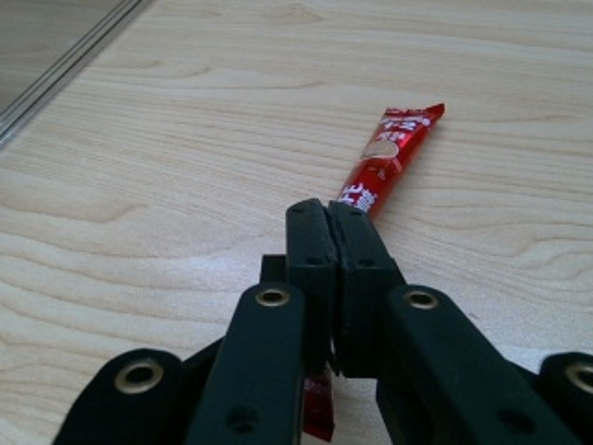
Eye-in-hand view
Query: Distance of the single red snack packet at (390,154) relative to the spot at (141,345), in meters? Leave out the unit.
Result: 0.109
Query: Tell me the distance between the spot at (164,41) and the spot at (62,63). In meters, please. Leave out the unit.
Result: 0.059
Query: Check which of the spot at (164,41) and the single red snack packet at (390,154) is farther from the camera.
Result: spot at (164,41)
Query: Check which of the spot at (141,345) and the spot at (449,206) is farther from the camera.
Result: spot at (449,206)
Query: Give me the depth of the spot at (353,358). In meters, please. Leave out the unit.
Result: 0.082
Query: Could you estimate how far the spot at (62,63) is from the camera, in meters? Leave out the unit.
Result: 0.225
